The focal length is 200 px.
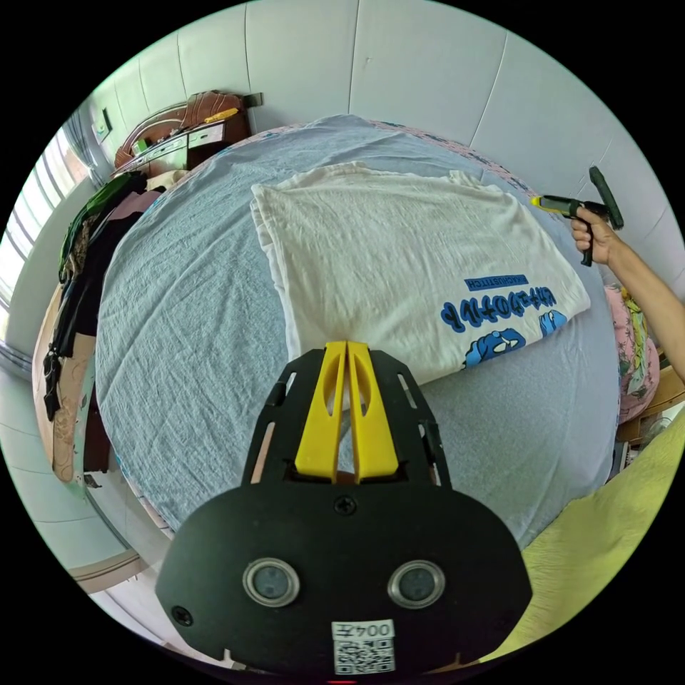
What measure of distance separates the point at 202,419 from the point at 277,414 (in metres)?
0.15

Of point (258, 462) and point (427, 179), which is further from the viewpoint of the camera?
point (427, 179)

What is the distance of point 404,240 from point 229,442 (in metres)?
0.30

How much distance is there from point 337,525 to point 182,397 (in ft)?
0.68

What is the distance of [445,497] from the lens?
0.150ft

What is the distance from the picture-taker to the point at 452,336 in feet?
0.62

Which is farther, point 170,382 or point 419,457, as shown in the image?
point 170,382

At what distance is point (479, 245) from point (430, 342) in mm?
202

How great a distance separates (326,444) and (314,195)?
32.3cm

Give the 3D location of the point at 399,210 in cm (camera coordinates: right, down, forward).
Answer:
(7.9, -20.0, 24.5)

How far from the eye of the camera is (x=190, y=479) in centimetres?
13.9

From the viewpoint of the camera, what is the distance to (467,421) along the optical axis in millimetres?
171

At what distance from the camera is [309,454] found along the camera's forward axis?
6.4 centimetres

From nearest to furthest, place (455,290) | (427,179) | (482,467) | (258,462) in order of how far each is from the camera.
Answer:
(258,462), (482,467), (455,290), (427,179)

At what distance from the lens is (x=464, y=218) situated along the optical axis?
0.26 meters

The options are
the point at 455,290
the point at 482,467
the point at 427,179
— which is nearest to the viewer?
the point at 482,467

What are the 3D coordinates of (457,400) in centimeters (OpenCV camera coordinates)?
(11.2, 5.1, 17.7)

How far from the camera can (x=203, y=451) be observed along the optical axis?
0.15 m

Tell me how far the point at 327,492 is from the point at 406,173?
49.0 centimetres

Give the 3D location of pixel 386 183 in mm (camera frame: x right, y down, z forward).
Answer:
(72, -285, 272)

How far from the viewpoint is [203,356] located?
0.588 feet

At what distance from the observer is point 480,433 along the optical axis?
0.549 feet

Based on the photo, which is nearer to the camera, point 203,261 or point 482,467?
point 482,467
